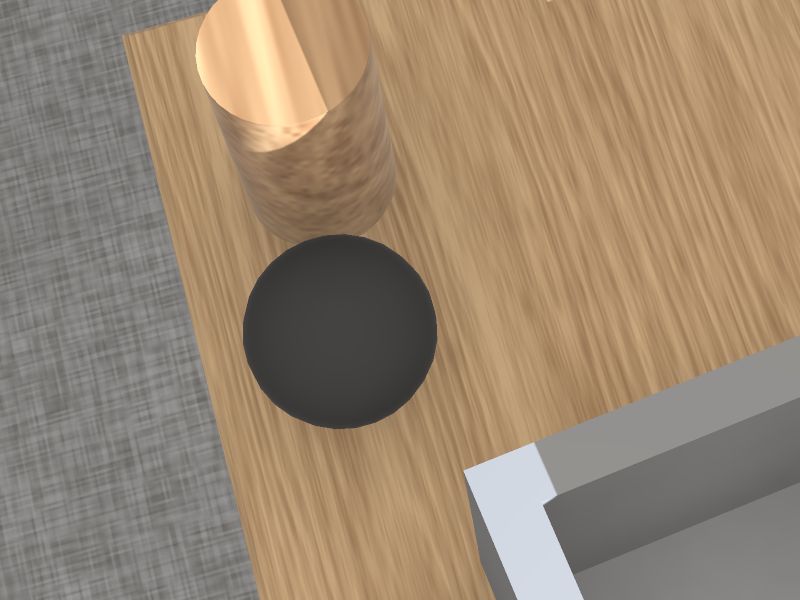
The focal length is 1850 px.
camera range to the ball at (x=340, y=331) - 38.6 centimeters
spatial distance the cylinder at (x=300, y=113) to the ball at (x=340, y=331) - 4.6 centimeters
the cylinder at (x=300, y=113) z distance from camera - 37.8 centimeters
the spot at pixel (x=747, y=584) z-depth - 39.9 centimeters
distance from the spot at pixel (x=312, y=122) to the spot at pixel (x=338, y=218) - 4.9 centimeters
